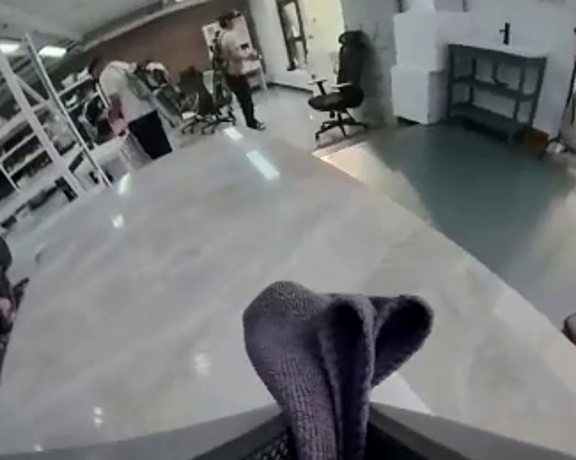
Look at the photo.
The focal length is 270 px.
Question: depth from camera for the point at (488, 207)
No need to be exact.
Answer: 130 cm.

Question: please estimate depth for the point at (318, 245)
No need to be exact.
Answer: 33 cm.

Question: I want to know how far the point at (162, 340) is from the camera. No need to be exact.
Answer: 28 cm.

